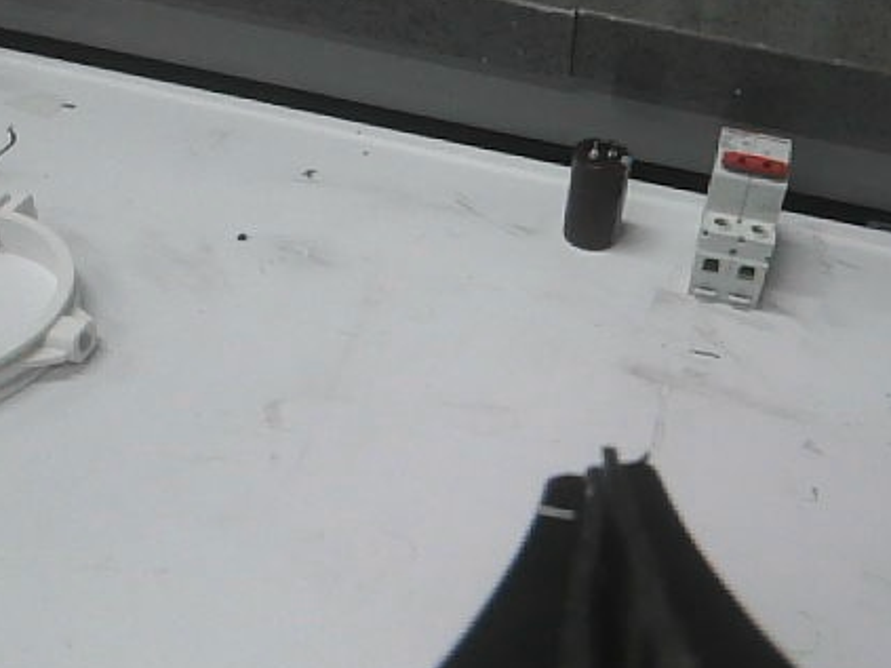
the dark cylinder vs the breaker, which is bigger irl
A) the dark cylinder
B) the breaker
B) the breaker
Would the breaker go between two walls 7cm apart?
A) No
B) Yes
B) Yes
